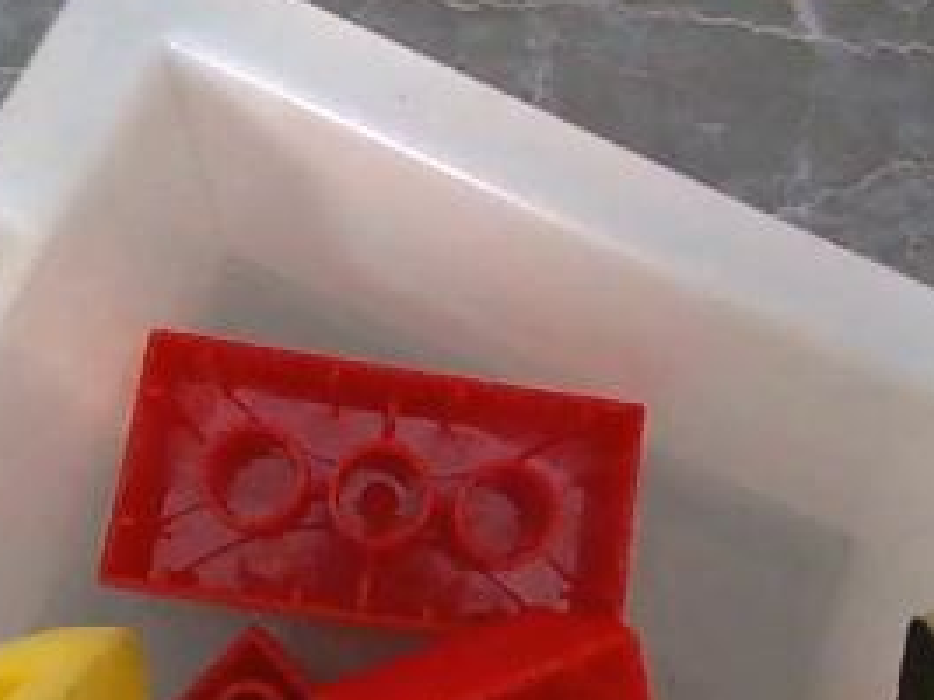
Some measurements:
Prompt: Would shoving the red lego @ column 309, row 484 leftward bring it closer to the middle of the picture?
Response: no

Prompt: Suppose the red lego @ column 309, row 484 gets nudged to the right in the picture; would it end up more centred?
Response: yes

